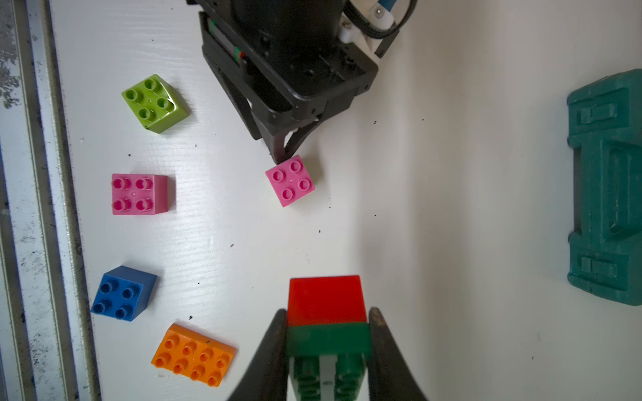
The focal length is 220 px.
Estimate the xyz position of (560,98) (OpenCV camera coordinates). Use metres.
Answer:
(0.309, -0.121, 0.293)

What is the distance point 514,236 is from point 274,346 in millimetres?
343

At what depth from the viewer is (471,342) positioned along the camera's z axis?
0.946ft

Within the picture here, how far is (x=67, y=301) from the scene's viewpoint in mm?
199

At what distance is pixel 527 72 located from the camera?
282 millimetres

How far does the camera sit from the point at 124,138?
0.664 ft

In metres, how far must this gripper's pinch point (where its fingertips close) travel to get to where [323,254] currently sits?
0.148

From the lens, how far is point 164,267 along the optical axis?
21.4 centimetres

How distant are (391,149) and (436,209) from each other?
88 millimetres

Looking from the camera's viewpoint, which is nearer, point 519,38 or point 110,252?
point 110,252

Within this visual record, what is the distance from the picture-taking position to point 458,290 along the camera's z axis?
28.0 centimetres

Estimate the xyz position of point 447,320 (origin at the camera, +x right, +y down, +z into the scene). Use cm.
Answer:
(15.3, 14.3, 27.9)

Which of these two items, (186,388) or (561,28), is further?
(561,28)

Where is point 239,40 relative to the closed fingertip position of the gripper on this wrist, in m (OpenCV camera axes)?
(-0.039, -0.118, 0.007)

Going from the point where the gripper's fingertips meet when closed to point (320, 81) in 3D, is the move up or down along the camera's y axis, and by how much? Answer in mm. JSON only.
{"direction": "up", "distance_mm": 105}

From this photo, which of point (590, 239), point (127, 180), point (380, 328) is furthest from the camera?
point (590, 239)

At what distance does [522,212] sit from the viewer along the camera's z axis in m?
0.293

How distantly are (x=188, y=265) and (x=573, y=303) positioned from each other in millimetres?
504

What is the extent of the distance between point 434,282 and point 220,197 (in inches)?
10.22

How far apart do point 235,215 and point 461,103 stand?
284mm

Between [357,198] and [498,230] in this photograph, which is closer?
[357,198]

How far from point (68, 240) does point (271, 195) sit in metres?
0.178

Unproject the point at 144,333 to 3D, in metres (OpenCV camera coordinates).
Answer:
(-0.171, 0.121, 0.214)

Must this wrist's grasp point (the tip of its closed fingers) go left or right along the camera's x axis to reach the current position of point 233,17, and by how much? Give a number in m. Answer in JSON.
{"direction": "left", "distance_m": 0.044}

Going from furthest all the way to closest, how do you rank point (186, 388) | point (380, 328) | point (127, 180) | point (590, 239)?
1. point (590, 239)
2. point (186, 388)
3. point (127, 180)
4. point (380, 328)

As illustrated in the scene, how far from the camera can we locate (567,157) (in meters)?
0.301

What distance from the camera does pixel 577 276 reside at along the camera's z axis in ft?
0.941
